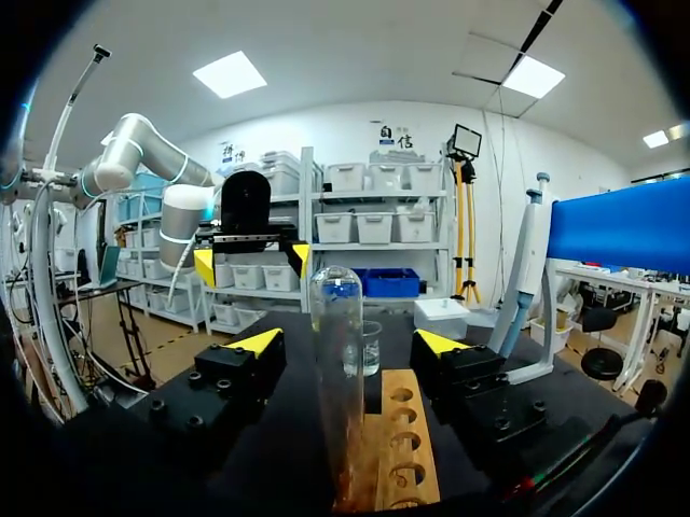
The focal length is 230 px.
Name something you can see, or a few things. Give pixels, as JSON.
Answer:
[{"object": "beaker", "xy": [369, 348]}, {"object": "tube", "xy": [337, 357]}]

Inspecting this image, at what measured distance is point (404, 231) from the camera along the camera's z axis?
5.563 ft

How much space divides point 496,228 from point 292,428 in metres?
2.59

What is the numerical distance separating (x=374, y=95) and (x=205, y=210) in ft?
8.19

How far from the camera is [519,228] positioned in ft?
6.88

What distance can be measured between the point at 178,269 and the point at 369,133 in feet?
7.93

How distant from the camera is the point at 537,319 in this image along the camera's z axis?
59.36 inches

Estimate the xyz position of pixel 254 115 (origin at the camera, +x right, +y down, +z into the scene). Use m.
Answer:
(-1.230, -1.770, 2.388)

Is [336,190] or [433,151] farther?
[433,151]

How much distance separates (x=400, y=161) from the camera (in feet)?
7.29

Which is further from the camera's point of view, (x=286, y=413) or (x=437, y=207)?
(x=437, y=207)

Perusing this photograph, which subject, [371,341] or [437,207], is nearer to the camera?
[371,341]

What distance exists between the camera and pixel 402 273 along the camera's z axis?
207.7 cm

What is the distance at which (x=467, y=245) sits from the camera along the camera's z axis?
209.7 cm

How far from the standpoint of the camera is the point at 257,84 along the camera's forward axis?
5.637 feet

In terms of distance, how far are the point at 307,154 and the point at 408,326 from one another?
5.549 ft

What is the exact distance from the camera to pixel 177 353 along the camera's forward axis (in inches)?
58.05

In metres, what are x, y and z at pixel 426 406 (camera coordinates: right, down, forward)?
(0.103, 0.207, 0.240)
